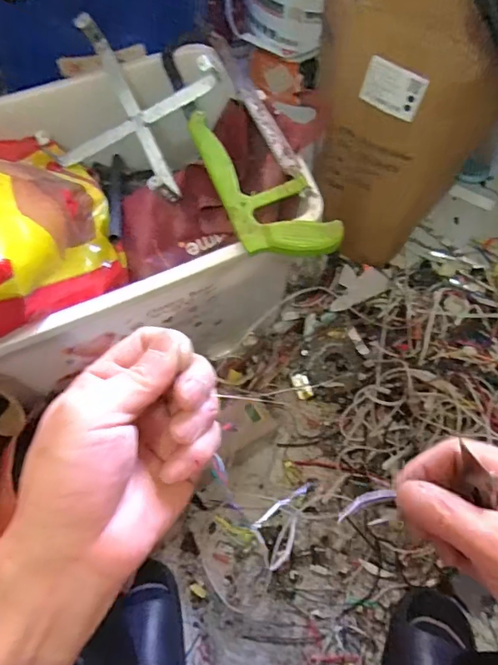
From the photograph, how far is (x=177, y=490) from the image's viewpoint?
0.265m

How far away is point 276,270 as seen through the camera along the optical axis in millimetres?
720

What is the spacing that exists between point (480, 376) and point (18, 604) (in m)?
0.765

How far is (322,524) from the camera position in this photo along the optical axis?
74.5 centimetres

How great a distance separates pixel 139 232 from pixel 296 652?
61.5 cm

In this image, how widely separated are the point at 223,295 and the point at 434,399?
37.1 centimetres

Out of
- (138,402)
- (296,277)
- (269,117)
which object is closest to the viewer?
(138,402)

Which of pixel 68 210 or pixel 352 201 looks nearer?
pixel 68 210

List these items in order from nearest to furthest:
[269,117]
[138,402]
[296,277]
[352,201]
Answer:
[138,402] → [269,117] → [352,201] → [296,277]

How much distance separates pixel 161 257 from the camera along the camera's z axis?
72.4 centimetres

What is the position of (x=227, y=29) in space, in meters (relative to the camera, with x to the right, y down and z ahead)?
(-0.047, -0.669, 1.110)

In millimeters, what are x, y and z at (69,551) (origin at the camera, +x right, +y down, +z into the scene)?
(-80, 97, 223)

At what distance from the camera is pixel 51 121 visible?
0.703 meters

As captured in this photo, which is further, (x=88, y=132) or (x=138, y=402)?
(x=88, y=132)

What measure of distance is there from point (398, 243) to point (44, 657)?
0.855 metres

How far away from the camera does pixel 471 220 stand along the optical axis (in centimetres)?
101.6

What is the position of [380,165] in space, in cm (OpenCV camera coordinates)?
(20.0, -25.4, 76.4)

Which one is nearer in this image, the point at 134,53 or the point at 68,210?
the point at 68,210

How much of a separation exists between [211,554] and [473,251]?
731 millimetres

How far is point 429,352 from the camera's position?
834 millimetres

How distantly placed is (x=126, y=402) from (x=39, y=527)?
6.5 centimetres

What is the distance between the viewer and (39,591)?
0.733 feet

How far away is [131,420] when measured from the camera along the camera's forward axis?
24.3 centimetres
